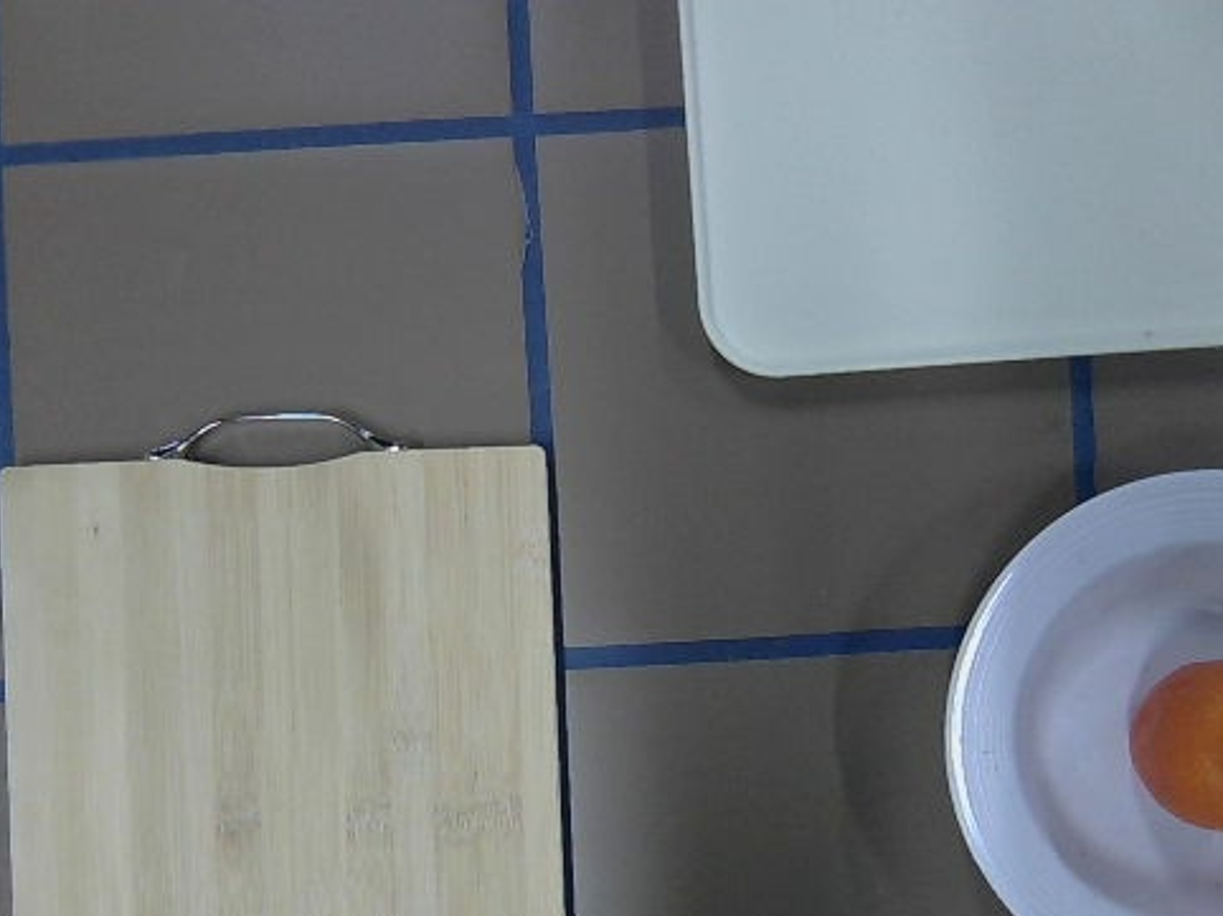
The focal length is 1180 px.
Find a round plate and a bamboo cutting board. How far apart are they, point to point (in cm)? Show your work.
Round plate: pixel (1214, 564), depth ~ 50.3 cm
Bamboo cutting board: pixel (285, 709), depth ~ 52.1 cm
Gap in the image plane ~ 40.6 cm
Depth gap = 52.1 - 50.3 = 1.8 cm
Straight-line distance = sqrt(gap in the image plane**2 + depth gap**2) = sqrt(40.6**2 + 1.8**2) = 40.6 cm
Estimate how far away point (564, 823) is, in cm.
52.7
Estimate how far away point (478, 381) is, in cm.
52.7
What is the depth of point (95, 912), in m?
0.522
